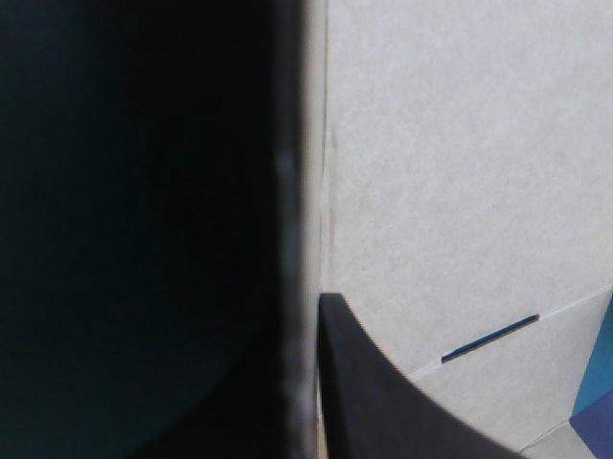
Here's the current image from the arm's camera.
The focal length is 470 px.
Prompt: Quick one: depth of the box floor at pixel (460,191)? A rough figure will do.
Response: About 0.17 m from the camera.

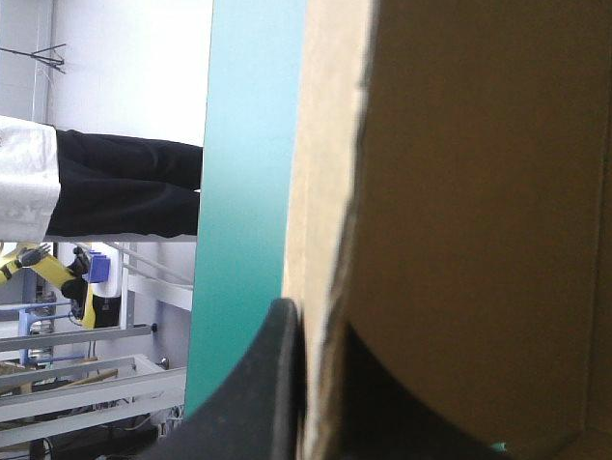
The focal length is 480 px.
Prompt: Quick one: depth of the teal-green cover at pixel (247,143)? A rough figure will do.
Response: About 0.49 m from the camera.

